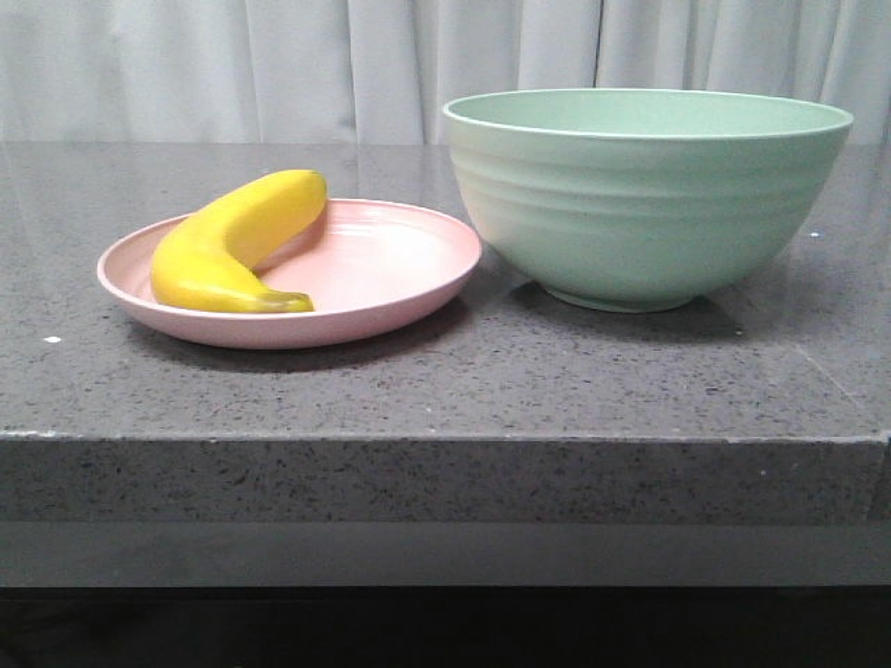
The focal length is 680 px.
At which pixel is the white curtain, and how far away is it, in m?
(71, 70), 0.805 m
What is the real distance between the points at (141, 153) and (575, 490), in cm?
78.7
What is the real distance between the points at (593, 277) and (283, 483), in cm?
16.2
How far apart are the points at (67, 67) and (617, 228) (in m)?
0.778
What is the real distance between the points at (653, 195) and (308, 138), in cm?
63.9
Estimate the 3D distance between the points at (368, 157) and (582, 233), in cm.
59.4
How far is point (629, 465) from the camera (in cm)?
25.5
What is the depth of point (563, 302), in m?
0.365
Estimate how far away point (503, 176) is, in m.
0.306
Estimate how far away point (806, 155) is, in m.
0.283
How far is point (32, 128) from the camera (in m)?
0.837
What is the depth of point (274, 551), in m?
0.297
